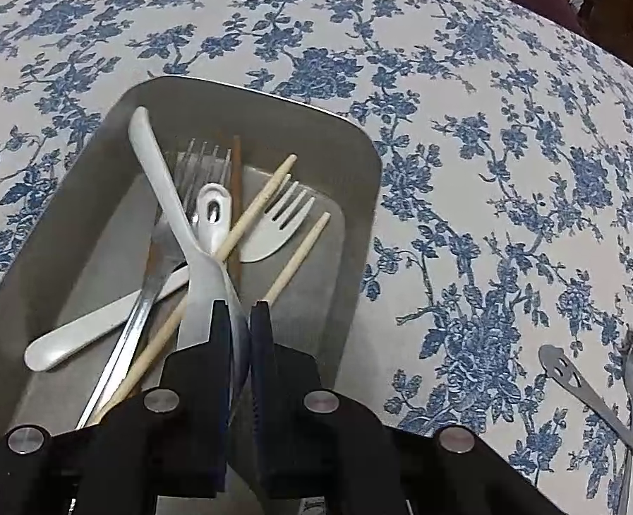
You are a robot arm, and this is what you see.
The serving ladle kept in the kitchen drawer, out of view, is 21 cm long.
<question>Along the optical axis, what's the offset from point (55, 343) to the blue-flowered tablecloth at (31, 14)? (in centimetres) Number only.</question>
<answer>12.2</answer>
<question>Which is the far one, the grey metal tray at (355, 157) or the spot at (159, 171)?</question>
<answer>grey metal tray</answer>
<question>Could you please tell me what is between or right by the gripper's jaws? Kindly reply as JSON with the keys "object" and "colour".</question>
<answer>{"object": "utensil", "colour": "white"}</answer>
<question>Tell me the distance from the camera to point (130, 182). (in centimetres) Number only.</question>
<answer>21.0</answer>
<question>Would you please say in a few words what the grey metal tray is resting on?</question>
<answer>A floral tablecloth</answer>
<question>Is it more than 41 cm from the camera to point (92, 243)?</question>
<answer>no</answer>
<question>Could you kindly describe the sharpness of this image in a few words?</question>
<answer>Slightly soft and grainy</answer>
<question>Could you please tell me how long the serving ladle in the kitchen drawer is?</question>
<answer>The serving ladle is 21 cm long.</answer>
